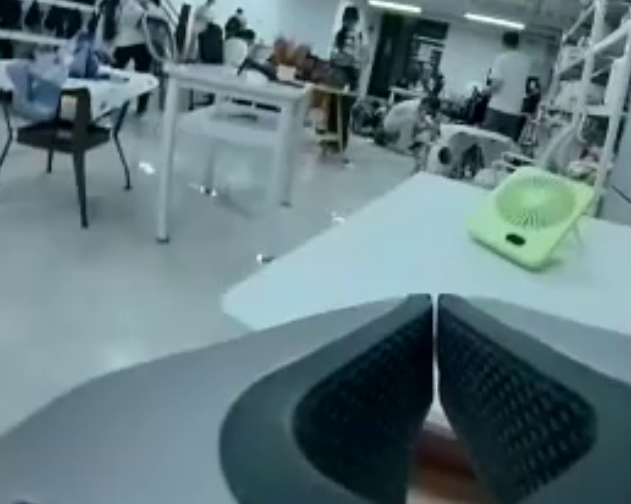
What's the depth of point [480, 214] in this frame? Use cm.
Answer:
49.2 cm
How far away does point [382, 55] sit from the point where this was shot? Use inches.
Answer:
153.1 in
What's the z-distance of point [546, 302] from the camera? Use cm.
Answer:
37.0 cm
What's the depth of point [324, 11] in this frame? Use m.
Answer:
3.671 m
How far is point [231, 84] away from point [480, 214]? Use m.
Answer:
1.273 m
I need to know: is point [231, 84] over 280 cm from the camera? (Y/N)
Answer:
N
